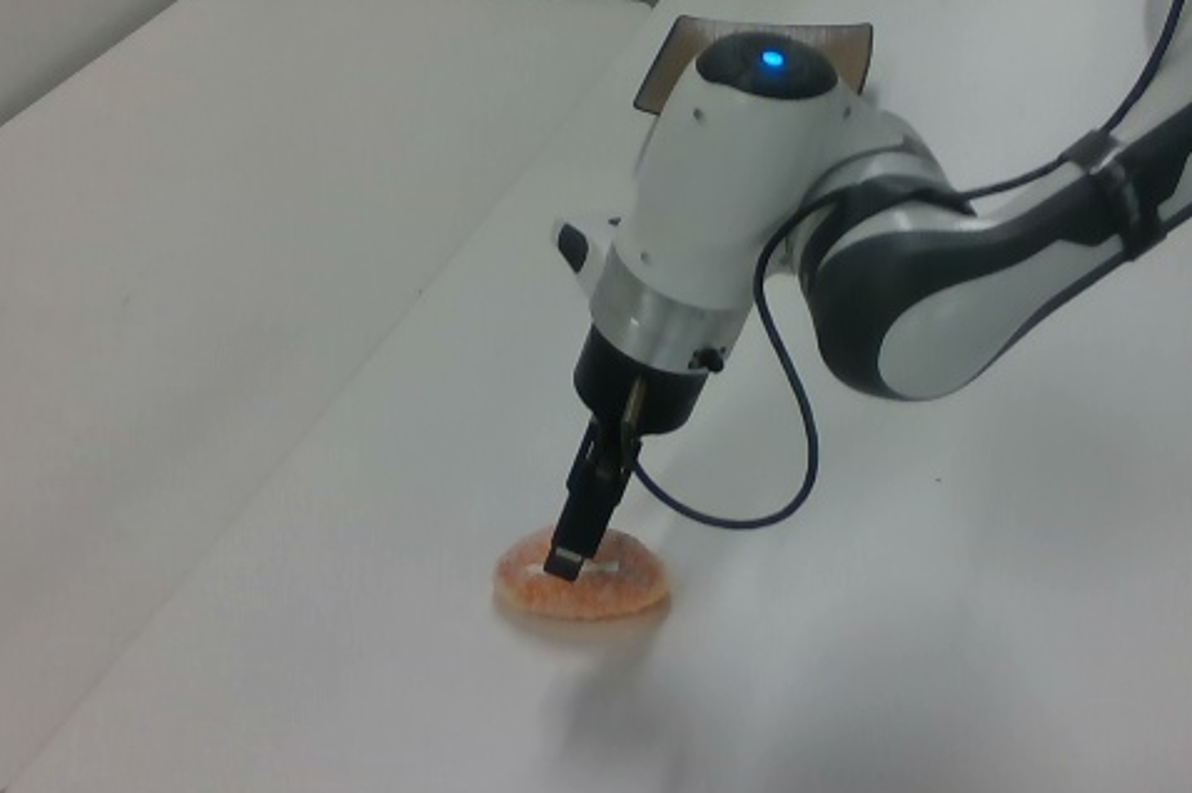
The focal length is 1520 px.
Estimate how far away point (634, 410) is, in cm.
85.9
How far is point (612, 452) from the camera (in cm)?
88.0
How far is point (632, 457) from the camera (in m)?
0.900
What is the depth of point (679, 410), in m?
0.869
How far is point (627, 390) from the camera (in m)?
0.853
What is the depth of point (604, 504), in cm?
86.0
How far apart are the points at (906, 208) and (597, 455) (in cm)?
23.7
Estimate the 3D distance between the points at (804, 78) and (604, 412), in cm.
22.9
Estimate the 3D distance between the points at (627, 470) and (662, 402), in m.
0.062
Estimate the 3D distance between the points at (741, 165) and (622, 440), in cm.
19.5
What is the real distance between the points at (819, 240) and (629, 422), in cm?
16.2
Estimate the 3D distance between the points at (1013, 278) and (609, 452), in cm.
26.2
